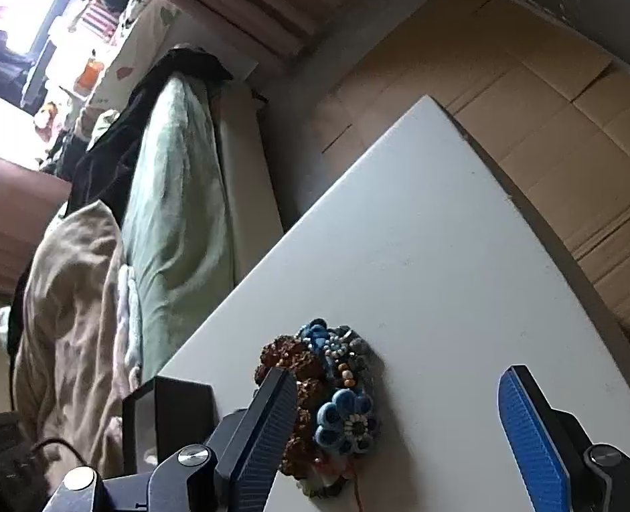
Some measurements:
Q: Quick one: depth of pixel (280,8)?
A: 50.8 inches
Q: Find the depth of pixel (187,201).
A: 31.1 inches
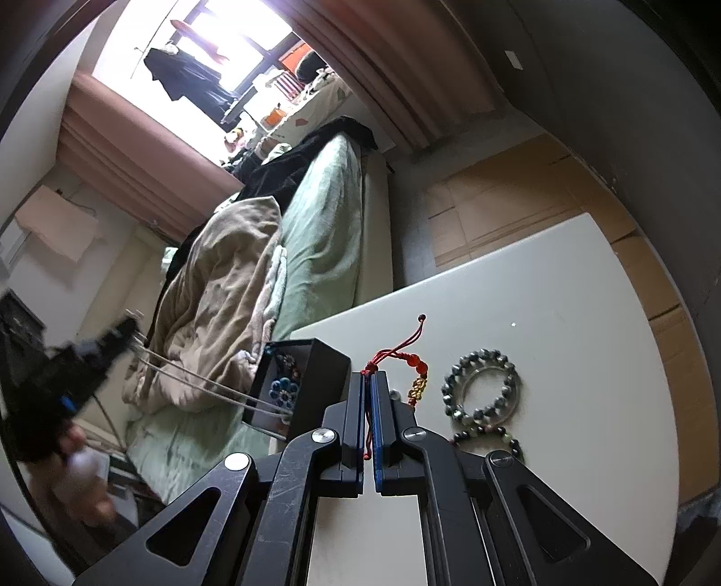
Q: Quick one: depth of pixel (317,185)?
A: 30.3 inches
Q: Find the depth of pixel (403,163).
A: 56.2 inches
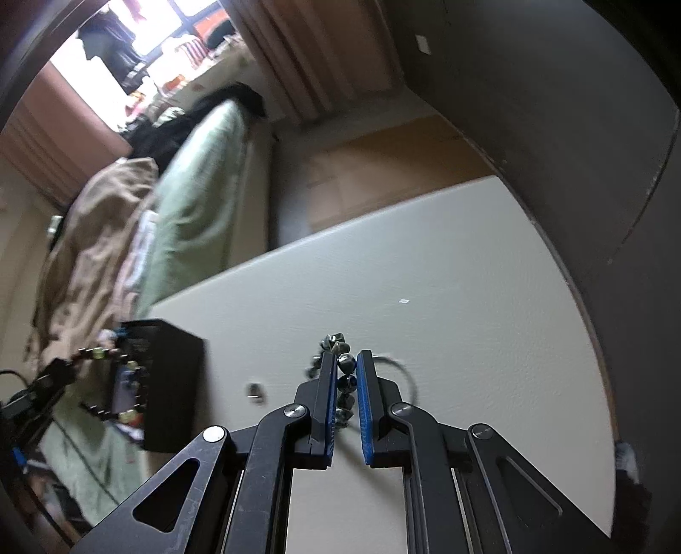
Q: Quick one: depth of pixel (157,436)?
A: 5.9 inches
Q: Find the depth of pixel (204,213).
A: 20.0 inches
